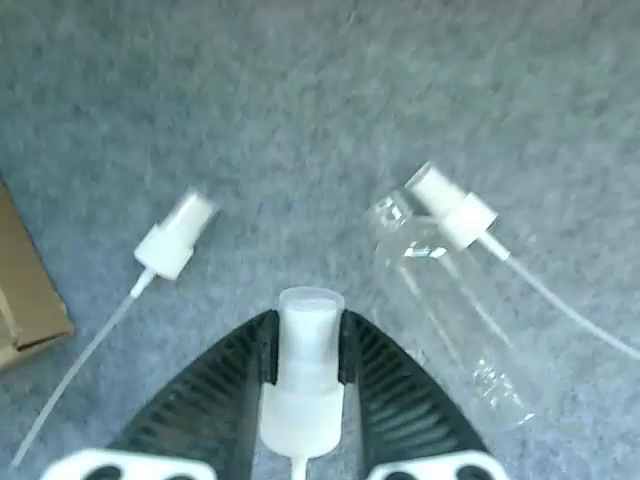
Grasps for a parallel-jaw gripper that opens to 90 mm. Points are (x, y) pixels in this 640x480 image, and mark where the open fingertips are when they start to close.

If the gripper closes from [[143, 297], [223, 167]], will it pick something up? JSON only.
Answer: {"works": true}

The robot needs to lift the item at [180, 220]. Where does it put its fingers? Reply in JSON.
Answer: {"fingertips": [[149, 207], [220, 258]]}

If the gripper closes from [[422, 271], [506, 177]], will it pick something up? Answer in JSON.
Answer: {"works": true}

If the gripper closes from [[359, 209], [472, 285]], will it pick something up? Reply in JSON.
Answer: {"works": false, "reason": "misses"}

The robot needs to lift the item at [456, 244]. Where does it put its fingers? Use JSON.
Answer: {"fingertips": [[413, 239], [472, 172]]}

